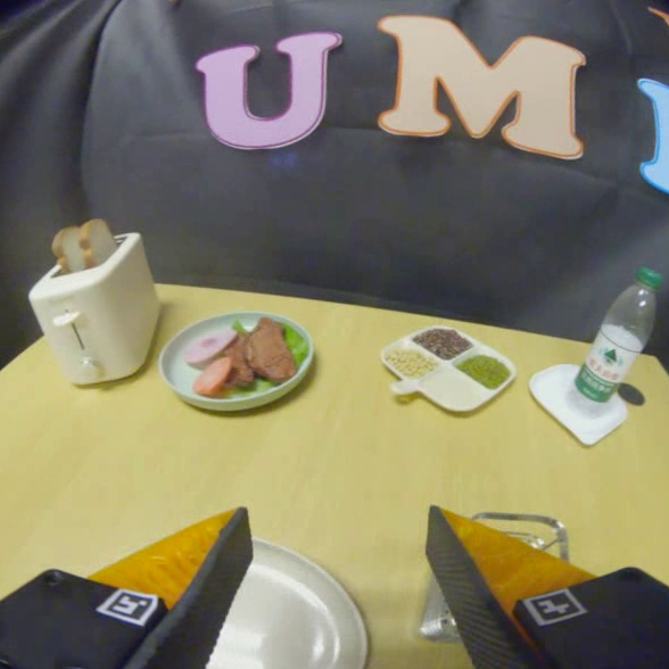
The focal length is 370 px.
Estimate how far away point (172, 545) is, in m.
0.10
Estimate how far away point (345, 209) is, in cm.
59.7
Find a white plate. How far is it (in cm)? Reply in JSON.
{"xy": [287, 641], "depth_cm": 19.8}
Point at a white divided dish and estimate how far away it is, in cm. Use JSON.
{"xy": [452, 390], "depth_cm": 43.9}
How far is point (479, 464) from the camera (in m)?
0.36
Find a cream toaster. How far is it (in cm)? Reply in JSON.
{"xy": [93, 315], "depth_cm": 37.4}
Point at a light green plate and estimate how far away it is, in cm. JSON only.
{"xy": [190, 390], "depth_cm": 43.1}
